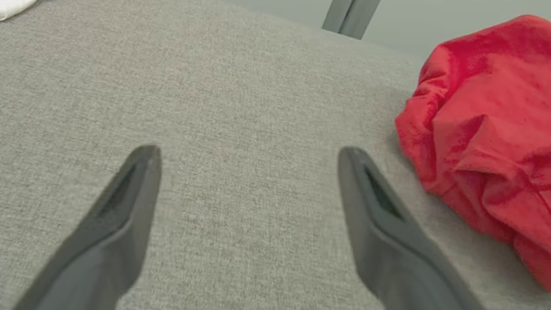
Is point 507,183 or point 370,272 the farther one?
point 507,183

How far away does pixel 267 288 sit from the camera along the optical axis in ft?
0.654

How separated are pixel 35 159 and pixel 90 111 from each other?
1.77 inches

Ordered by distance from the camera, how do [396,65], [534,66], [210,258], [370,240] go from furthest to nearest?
[396,65], [534,66], [210,258], [370,240]

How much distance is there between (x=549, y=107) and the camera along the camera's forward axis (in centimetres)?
27.9

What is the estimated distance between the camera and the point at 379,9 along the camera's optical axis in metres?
0.749

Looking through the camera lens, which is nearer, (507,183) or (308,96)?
(507,183)

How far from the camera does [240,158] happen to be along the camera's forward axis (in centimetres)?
25.0

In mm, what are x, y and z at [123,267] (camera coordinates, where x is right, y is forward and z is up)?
(-28, 82, -21)

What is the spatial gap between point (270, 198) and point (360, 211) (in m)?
0.147

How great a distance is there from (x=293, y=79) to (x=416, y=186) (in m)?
0.117

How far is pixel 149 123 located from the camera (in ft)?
0.811

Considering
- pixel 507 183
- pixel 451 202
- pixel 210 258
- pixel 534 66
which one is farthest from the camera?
pixel 534 66

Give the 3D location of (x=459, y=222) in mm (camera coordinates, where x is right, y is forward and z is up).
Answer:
(107, 271, -39)

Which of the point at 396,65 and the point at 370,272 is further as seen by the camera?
the point at 396,65

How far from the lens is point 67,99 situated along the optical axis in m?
0.240

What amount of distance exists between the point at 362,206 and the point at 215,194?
0.144 meters

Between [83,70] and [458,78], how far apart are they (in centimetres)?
25.5

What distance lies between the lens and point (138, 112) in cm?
25.1

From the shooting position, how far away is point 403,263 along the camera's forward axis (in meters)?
0.078

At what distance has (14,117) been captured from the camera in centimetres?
21.9

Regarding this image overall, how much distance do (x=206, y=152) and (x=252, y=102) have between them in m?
0.063

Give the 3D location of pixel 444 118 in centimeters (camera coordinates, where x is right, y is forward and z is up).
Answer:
(9.9, 26.9, 2.2)
